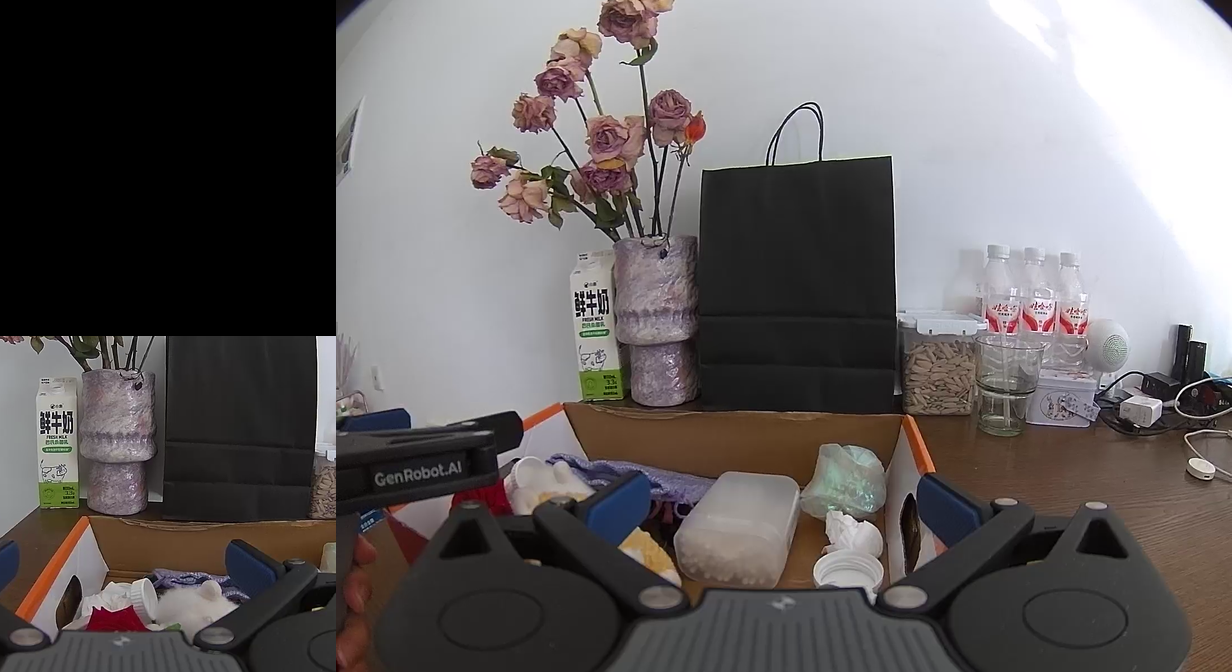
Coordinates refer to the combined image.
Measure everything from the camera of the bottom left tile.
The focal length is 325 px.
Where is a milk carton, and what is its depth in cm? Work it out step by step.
Location: (58, 443)
Opposite edges: (56, 378), (59, 507)
Span in the image = sqrt((59 - 56)**2 + (507 - 378)**2) = 129 px
Actual span ~ 23.8 cm
Distance = focal length * actual span / span in the image = 325 * 23.8 / 129 = 60.0 cm
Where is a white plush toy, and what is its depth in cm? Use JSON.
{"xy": [194, 604], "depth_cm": 18.3}
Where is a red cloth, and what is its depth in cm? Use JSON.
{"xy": [112, 619], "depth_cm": 17.3}
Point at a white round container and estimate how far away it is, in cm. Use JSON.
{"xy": [142, 595], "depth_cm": 19.5}
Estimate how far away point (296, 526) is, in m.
0.31
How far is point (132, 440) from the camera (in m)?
0.52
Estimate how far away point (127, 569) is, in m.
0.35
